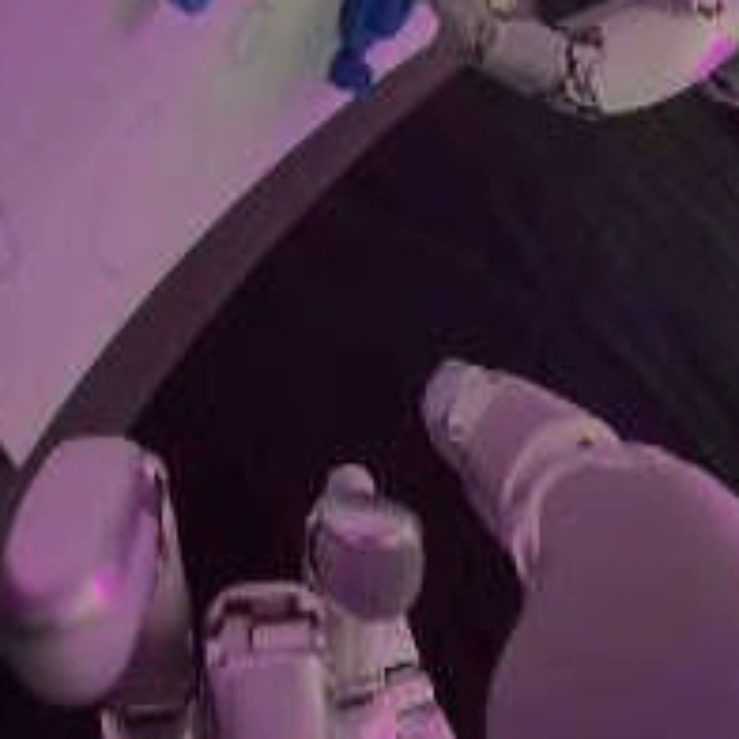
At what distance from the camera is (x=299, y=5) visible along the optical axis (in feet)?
0.728

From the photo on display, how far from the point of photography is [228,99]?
0.724 feet

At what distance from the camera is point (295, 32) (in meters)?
0.234

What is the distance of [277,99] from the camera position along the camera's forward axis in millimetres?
260

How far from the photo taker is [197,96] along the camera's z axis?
0.200m

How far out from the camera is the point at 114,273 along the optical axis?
211 mm

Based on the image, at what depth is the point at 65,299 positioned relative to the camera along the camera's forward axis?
0.609ft
